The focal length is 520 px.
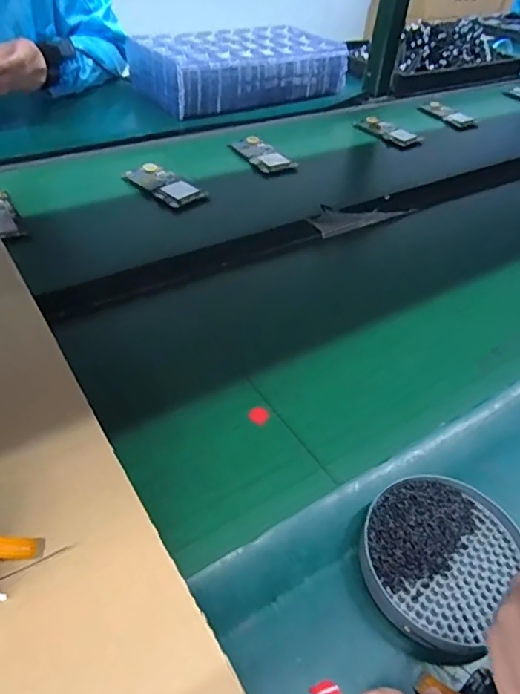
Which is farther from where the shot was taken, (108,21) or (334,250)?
(108,21)

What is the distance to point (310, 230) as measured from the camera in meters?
0.674

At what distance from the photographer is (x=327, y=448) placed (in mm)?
438

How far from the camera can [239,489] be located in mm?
409

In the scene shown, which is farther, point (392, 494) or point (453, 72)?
point (453, 72)

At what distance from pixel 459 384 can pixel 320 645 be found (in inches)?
10.79

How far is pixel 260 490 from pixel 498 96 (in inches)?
45.95

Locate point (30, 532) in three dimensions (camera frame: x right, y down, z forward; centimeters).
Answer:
(-13.5, 10.9, 30.7)

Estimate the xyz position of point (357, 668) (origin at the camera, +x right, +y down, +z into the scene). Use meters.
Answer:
(0.059, 0.195, 0.316)

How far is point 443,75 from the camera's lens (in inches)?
45.44

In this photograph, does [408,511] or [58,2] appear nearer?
[408,511]

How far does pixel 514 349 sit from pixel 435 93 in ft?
2.621

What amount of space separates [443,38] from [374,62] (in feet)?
0.898

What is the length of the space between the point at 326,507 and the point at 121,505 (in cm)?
15.0

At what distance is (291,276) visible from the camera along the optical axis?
0.624 m

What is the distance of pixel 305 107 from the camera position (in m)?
1.038

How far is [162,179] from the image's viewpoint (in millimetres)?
737

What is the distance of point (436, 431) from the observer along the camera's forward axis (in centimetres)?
44.7

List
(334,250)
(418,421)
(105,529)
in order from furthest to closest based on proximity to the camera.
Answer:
(334,250) → (418,421) → (105,529)

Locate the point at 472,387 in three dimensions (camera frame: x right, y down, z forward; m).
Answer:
(0.201, 0.038, 0.492)

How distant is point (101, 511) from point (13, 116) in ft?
2.681

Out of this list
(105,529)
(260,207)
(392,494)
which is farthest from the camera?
(260,207)

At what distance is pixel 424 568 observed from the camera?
350 mm
